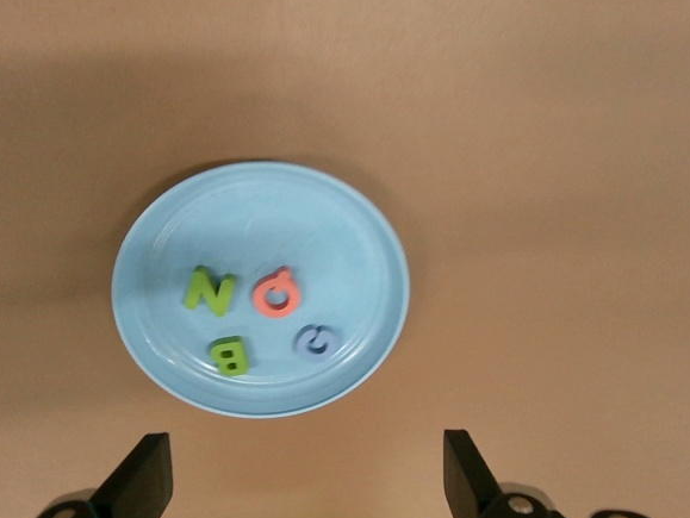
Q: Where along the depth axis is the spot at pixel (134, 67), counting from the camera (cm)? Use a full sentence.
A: Judging by eye, the spot at pixel (134, 67) is 27 cm from the camera.
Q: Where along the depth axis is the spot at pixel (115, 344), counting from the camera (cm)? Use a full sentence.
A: Judging by eye, the spot at pixel (115, 344) is 34 cm from the camera.
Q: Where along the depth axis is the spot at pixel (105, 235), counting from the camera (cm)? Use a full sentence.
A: Judging by eye, the spot at pixel (105, 235) is 30 cm from the camera.
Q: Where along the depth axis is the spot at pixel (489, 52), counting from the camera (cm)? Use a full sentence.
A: Judging by eye, the spot at pixel (489, 52) is 29 cm from the camera.
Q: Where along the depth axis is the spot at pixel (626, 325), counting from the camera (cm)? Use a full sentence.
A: Judging by eye, the spot at pixel (626, 325) is 40 cm from the camera.
